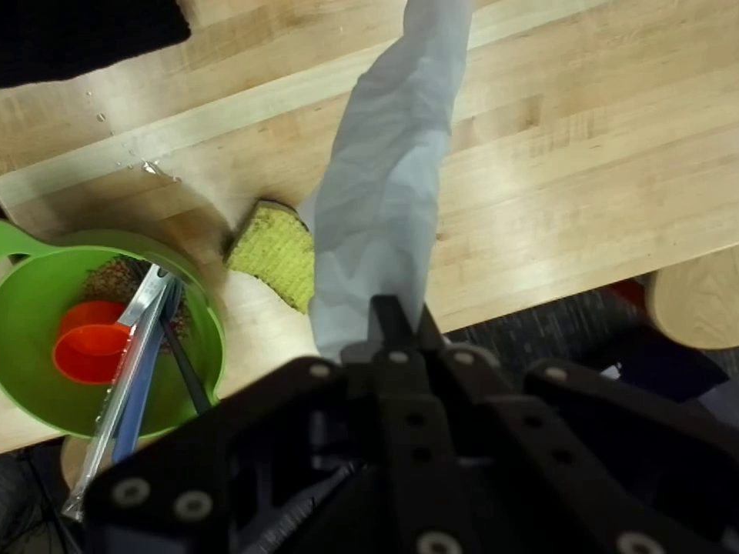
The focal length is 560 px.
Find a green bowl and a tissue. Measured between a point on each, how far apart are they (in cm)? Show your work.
Green bowl: pixel (18, 338), depth ≈ 47.5 cm
Tissue: pixel (381, 184), depth ≈ 16.8 cm
Offset across the image ≈ 27.3 cm
Depth offset = 47.5 - 16.8 = 30.7 cm
Total distance = √(offset across the image² + depth offset²) = √(27.3² + 30.7²) = 41.1 cm
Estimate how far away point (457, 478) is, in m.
0.083
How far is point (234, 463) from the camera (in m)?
0.095
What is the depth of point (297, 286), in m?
0.493
